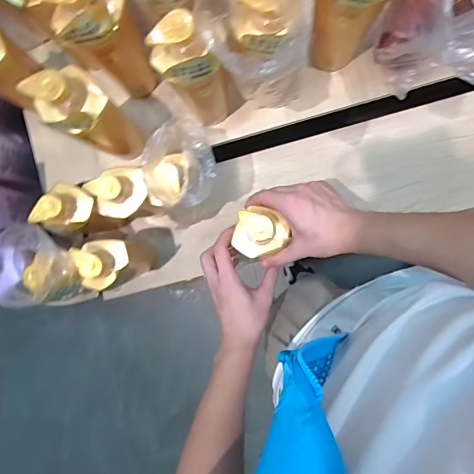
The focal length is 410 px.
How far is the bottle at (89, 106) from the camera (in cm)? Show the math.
Edges: (40, 70), (124, 157)
Physical size ~ 15.9 cm
Size in the image = sqrt((124 - 40)**2 + (157 - 70)**2) = 121 px
Distance = focal length * physical size / size in the image = 410 * 15.9 / 121 = 53.9 cm
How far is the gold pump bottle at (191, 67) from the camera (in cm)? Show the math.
Edges: (160, 19), (219, 123)
Physical size ~ 15.5 cm
Size in the image = sqrt((219 - 160)**2 + (123 - 19)**2) = 120 px
Distance = focal length * physical size / size in the image = 410 * 15.5 / 120 = 53.0 cm
